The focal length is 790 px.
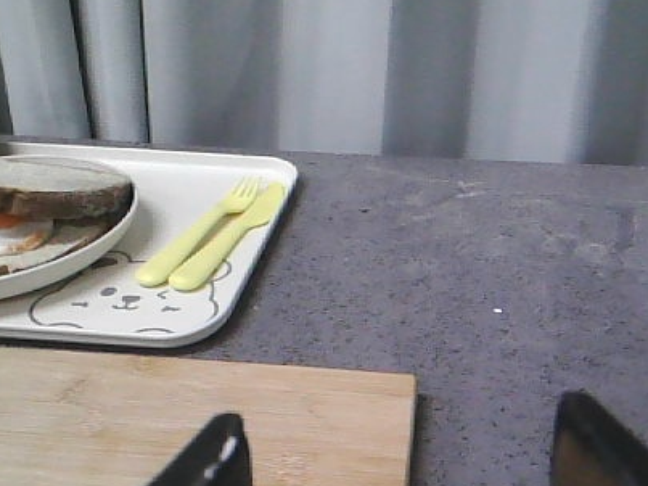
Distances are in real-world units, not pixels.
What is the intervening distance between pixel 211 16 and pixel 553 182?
0.340m

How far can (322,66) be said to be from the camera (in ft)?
2.438

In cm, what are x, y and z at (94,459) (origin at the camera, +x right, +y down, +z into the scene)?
(-10.4, 9.8, 37.3)

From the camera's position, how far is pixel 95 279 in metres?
0.540

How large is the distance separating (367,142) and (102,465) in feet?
1.501

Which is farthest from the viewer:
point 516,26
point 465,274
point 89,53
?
point 89,53

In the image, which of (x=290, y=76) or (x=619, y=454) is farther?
(x=290, y=76)

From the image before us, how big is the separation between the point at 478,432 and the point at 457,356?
6.5cm

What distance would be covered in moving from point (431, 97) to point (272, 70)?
0.158 metres

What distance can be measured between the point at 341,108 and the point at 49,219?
1.008 feet

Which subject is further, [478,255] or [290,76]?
[290,76]

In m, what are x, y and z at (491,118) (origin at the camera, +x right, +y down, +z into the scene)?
(0.154, -0.115, 0.720)

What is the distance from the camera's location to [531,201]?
25.05 inches

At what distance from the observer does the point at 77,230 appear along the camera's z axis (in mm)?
548

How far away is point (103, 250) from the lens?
0.545 meters

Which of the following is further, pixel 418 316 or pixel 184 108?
pixel 184 108

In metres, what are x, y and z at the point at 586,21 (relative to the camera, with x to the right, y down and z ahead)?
(0.223, -0.188, 0.660)

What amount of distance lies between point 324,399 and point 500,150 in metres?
0.406

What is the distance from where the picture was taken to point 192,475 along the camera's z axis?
94mm

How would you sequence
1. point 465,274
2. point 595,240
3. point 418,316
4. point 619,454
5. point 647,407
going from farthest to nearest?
1. point 595,240
2. point 465,274
3. point 418,316
4. point 647,407
5. point 619,454

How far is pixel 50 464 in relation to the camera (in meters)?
0.371

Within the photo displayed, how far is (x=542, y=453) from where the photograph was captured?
0.385 m

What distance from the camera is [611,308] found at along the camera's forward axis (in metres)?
0.495
